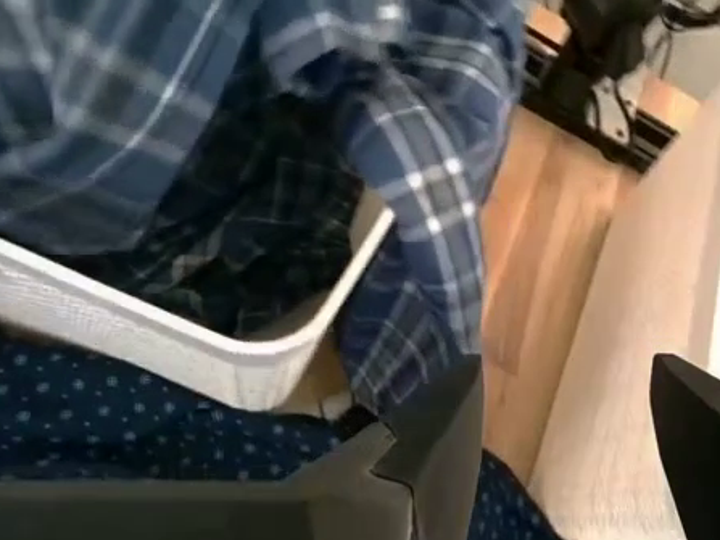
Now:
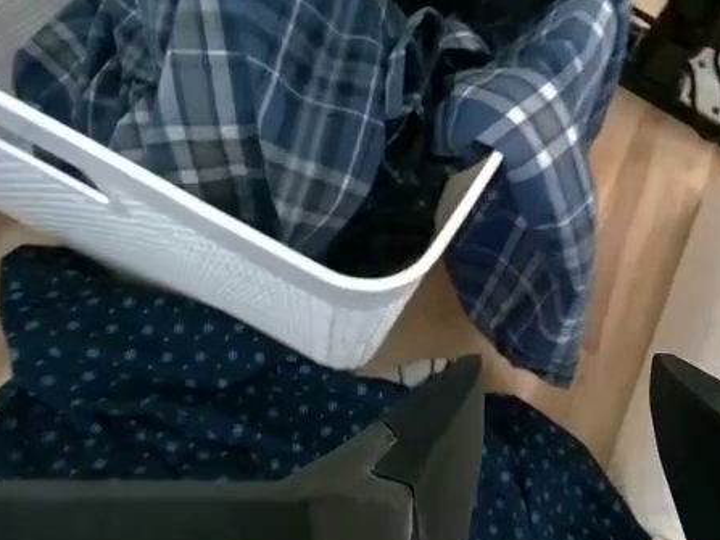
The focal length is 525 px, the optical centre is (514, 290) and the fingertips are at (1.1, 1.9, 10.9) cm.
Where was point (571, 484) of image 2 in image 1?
[491, 503]
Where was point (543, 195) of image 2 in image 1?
[432, 260]
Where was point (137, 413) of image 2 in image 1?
[33, 475]
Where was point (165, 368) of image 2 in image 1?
[64, 426]
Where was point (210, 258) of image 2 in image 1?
[104, 322]
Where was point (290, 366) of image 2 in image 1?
[202, 413]
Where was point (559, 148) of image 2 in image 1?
[452, 218]
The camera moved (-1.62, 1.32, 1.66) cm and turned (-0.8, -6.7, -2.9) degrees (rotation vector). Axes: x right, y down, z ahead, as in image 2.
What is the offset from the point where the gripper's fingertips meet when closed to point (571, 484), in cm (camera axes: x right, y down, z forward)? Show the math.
In image 1: (491, 503)
Lens distortion: small
Without the rotation = (491, 503) rotated by (0.8, 6.7, 2.9) degrees = (542, 495)
Shift in x = 542 - 571 = -29 px
Pixels from centre = 542 - 514 = 28 px
Depth = (focal length * move right - pixels from centre * move ahead) / shift = (525 * (-1.62) - 28 * 1.66) / (-29) = (-850.5 - 46.48) / (-29) = -896.98 / (-29) = 30.9 cm
Right of the camera = (x - centre x) * depth / focal length = (571 - 514) * 30.9 / 525 = 3.4 cm
Down from the camera = (y - centre y) * depth / focal length = (484 - 290) * 30.9 / 525 = 11.4 cm
Offset = (right, down, depth) - fingertips = (3.4, 11.4, 30.9) - (1.1, 1.9, 10.9) = (2.3, 9.5, 20.0) cm
Would closing now pinch that exact spot? no
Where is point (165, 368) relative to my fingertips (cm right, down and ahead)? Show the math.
In image 1: (64, 426)
Lens distortion: small
Without the rotation = (64, 426) rotated by (0.8, 6.7, 2.9) degrees = (157, 388)
Shift in y = 388 - 368 = 20 px
Pixels from centre = 388 - 290 = 98 px
Depth = (focal length * move down - pixels from centre * move ahead) / shift = (525 * 1.32 - 98 * 1.66) / 20 = (693 - 162.68) / 20 = 530.32 / 20 = 26.5 cm
Right of the camera ≈ -17.9 cm
Down from the camera ≈ 4.0 cm
Offset = (right, down, depth) - fingertips = (-17.9, 4.0, 26.5) - (1.1, 1.9, 10.9) = (-19.0, 2.1, 15.6) cm
Would closing now pinch that exact spot? no
